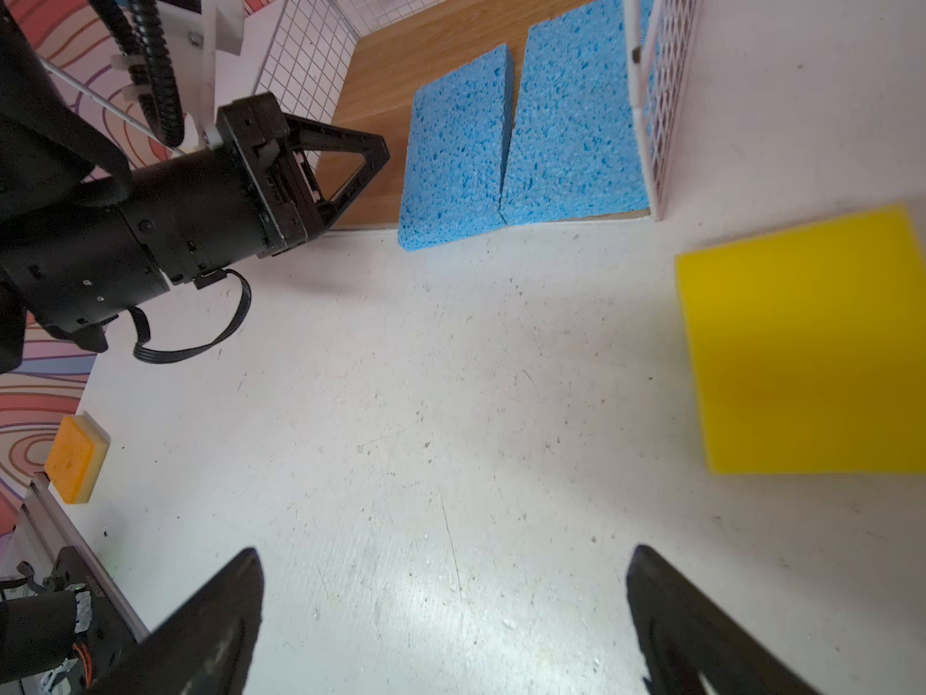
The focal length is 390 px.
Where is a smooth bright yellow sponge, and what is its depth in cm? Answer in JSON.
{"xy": [833, 384], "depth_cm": 13.2}
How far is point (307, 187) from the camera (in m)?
0.211
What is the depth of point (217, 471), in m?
0.346
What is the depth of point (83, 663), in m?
0.359
